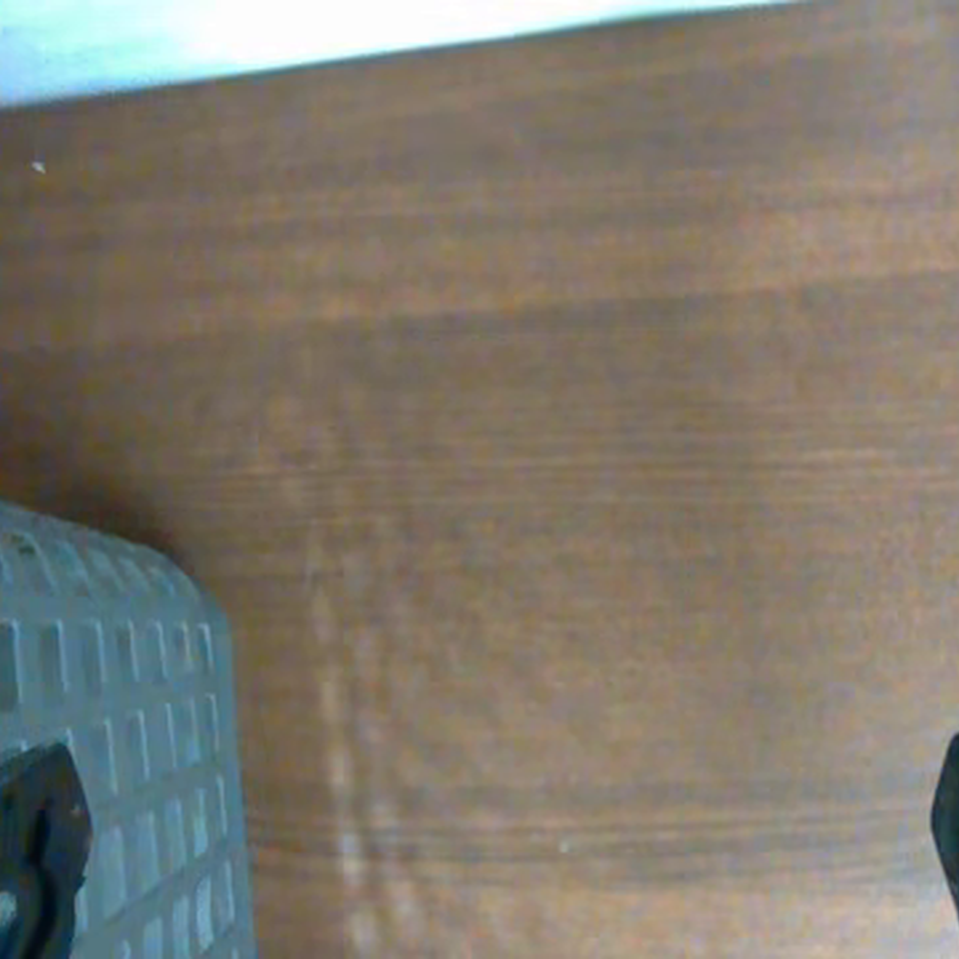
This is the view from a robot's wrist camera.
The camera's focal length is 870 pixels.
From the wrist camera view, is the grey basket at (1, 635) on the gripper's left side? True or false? true
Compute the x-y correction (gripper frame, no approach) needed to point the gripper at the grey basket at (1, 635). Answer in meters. 0.157 m to the left, then 0.085 m down
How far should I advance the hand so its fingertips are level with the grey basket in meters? 0.143 m
